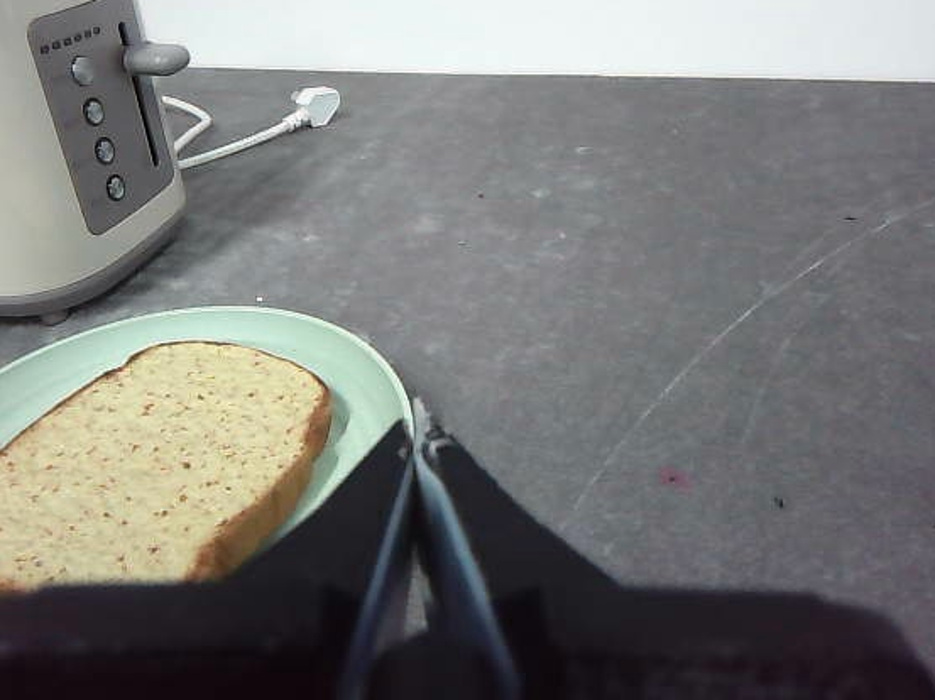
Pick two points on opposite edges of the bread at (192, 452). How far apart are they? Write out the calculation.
True span: about 13.5 cm
Endpoints: (3, 590), (305, 371)
Apparent span = sqrt((305 - 3)^2 + (590 - 371)^2) = 373 px
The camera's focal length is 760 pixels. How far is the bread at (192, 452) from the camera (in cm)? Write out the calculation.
Depth = focal length * true span / apparent span = 760 * 13.5 / 373 = 27.5 cm
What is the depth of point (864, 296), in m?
0.386
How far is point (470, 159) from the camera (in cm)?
58.3
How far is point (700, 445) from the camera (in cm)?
30.4
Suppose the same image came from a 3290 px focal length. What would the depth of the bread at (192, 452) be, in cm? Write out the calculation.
Depth = focal length * true span / apparent span = 3290 * 13.5 / 373 = 119.1 cm
